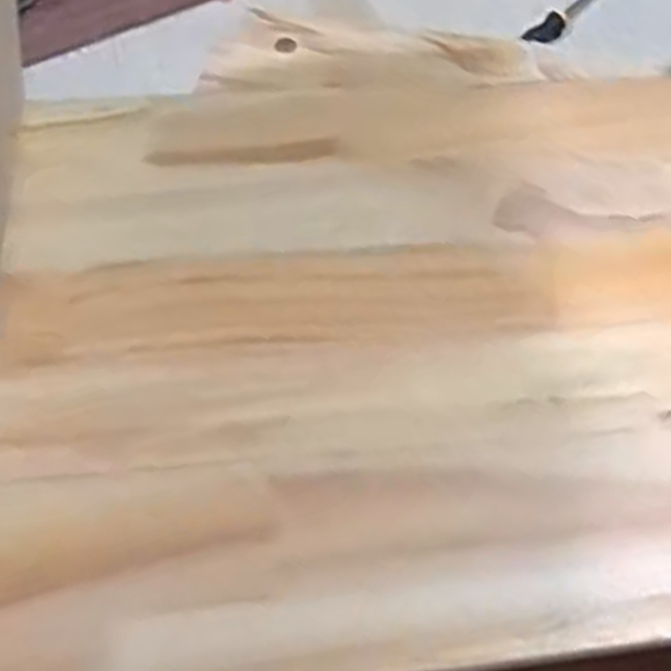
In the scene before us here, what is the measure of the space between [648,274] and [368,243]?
15.8 centimetres

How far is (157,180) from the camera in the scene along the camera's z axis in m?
0.613

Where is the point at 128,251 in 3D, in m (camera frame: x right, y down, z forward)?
(-0.109, -0.047, 0.583)

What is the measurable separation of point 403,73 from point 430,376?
0.721ft

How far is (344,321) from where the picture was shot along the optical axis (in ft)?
1.843

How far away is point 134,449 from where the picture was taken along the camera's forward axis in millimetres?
520

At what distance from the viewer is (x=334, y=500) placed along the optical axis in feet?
1.684

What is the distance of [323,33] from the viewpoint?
690mm

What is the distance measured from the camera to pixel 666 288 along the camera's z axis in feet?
1.829

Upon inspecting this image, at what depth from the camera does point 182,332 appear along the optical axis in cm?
55.6

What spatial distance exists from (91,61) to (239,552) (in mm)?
526

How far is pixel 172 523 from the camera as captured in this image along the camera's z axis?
505 millimetres

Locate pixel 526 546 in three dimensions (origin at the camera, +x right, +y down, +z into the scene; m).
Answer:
(0.091, 0.098, 0.497)

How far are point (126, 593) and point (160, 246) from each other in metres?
0.186

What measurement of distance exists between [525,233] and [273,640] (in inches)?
9.86

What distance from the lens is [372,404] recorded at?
53.7cm

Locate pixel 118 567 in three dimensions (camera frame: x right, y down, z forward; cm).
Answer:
(-9.2, 9.9, 49.6)
